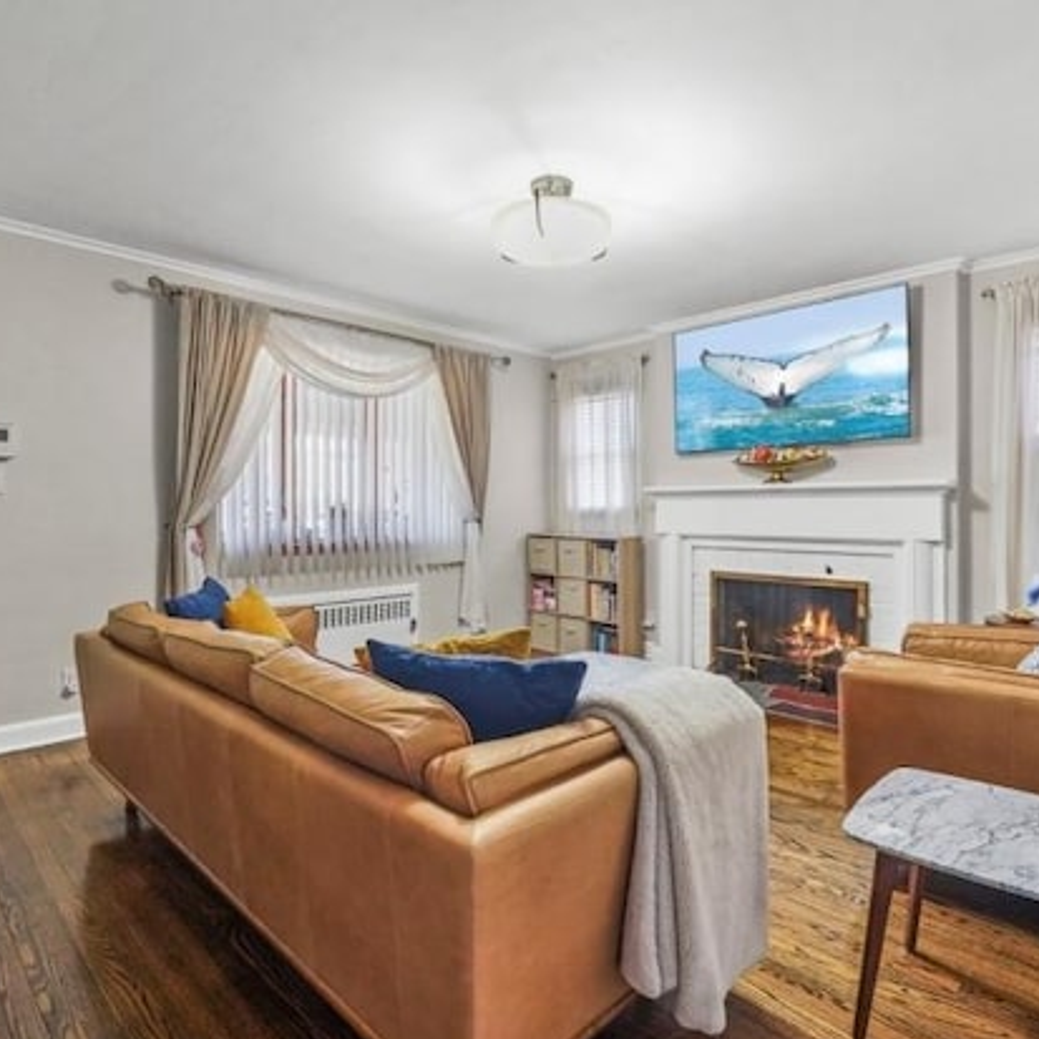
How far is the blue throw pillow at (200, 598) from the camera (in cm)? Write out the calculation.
Edges: (164, 601), (229, 601)
True span ~ 24.7 cm
Span in the image = 229 - 164 = 65 px
Focal length ~ 710 px
Depth = focal length * true span / span in the image = 710 * 24.7 / 65 = 269.8 cm
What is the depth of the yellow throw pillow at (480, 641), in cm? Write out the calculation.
Edges: (415, 646), (530, 646)
True span ~ 32.3 cm
Span in the image = 530 - 415 = 115 px
Depth = focal length * true span / span in the image = 710 * 32.3 / 115 = 199.4 cm
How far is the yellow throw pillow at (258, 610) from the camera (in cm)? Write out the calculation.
Edges: (224, 618), (292, 633)
True span ~ 26.7 cm
Span in the image = sqrt((292 - 224)**2 + (633 - 618)**2) = 70 px
Depth = focal length * true span / span in the image = 710 * 26.7 / 70 = 270.8 cm
